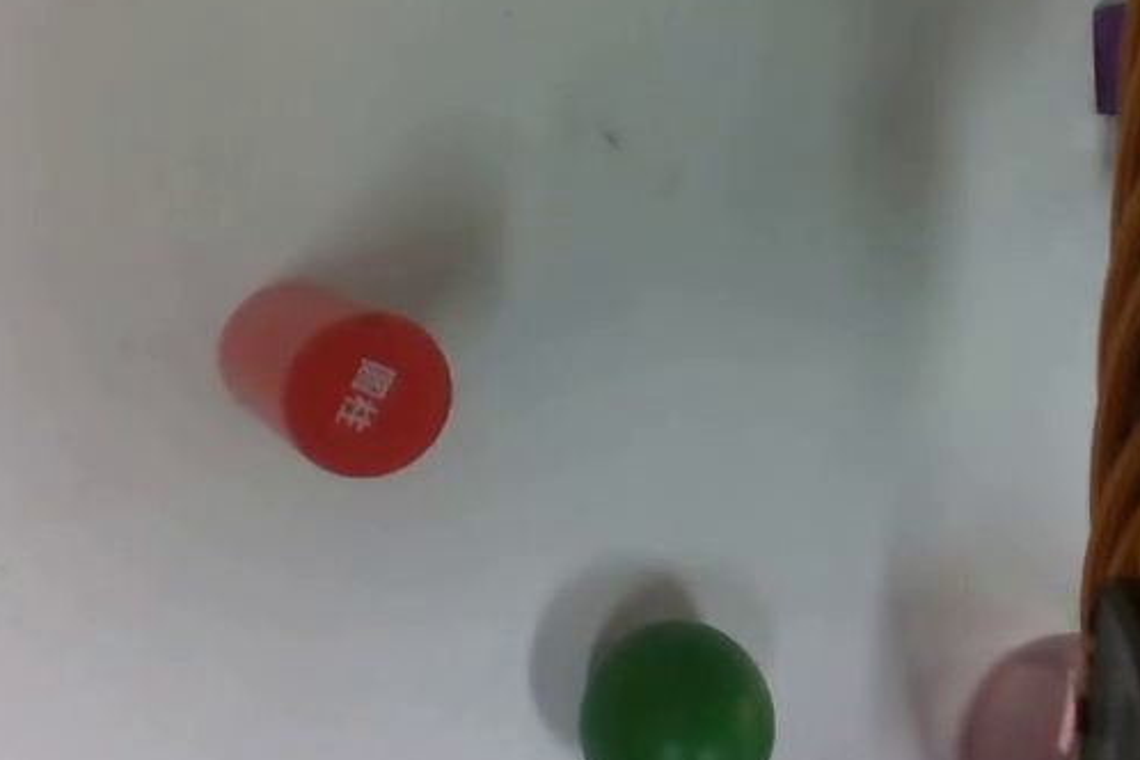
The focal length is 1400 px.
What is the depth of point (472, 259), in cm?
30.9
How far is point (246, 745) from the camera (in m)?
0.29
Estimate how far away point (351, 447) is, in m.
0.24
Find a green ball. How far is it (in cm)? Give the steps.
Pixel: (678, 708)
Edge pixels: (582, 716), (772, 716)
Size in pixels = 772 − 582 = 190 px
Physical size ≈ 4.2 cm
Depth = focal length × physical size ÷ size in pixels = 1400 × 4.2 ÷ 190 = 30.9 cm
